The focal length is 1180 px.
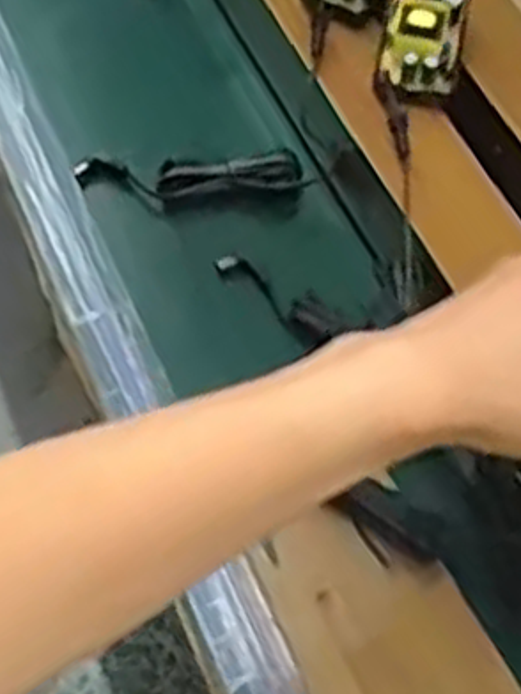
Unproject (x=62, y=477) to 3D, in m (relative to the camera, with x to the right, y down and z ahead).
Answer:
(-0.057, 0.038, 0.343)

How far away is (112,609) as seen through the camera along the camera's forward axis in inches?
14.03

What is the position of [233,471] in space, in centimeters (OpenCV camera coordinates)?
(-0.8, 3.8, 35.1)

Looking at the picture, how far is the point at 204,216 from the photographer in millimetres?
631

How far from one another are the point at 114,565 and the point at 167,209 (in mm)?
316

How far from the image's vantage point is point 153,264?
62.6 centimetres

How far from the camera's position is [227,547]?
368 mm

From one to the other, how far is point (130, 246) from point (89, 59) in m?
0.160

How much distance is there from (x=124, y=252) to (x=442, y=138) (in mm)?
176

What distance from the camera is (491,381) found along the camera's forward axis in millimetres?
363

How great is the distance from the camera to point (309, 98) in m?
0.619

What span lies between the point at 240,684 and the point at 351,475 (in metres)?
0.143

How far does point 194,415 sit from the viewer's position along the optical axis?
1.188 feet

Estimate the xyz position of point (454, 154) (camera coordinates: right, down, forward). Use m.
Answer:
(0.095, -0.094, 0.581)

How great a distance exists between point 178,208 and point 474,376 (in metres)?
0.303

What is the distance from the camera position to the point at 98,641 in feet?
1.180

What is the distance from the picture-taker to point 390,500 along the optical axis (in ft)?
1.652
